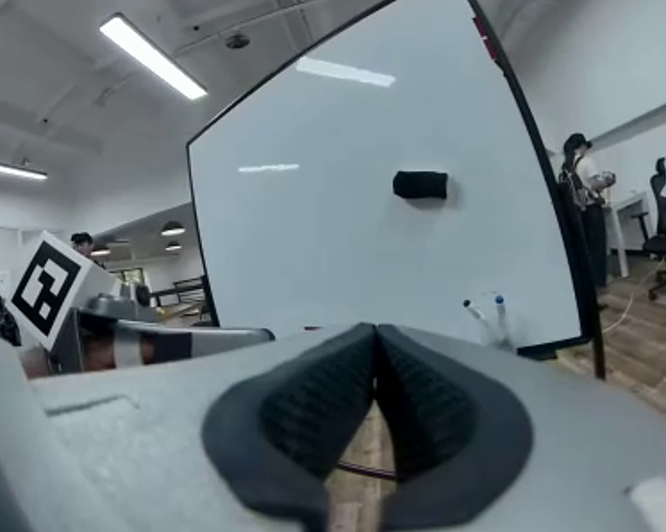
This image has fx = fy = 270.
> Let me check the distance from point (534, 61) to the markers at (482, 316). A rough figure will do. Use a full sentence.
The vector from point (534, 61) to the markers at (482, 316) has a length of 393 centimeters.
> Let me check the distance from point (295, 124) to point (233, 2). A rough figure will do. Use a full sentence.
The vector from point (295, 124) to point (233, 2) has a length of 260 centimeters.
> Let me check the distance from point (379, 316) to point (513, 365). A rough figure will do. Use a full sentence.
The vector from point (379, 316) to point (513, 365) has a length of 61 centimeters.
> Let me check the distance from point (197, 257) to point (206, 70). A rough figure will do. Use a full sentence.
The vector from point (197, 257) to point (206, 70) has a length of 302 centimeters.
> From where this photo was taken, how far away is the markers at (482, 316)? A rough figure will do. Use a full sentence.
The markers at (482, 316) sits 49 centimeters from the camera.
